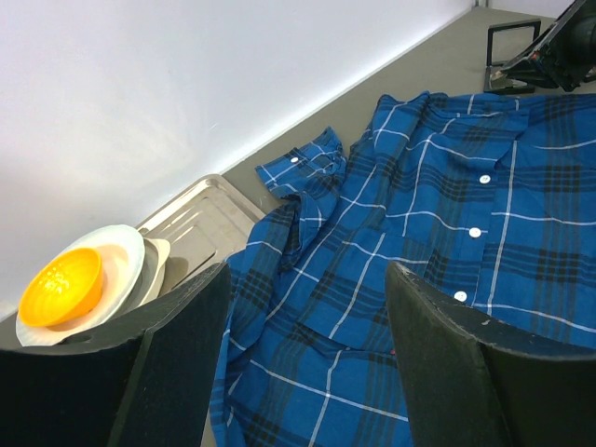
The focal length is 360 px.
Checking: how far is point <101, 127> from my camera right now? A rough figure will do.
0.55 metres
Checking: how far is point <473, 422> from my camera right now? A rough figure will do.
0.07 metres
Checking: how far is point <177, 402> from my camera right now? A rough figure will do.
0.09 metres
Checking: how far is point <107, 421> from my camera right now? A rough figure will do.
0.06 metres
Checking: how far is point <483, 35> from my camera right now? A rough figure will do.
0.68 metres
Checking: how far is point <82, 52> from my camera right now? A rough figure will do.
0.49 metres
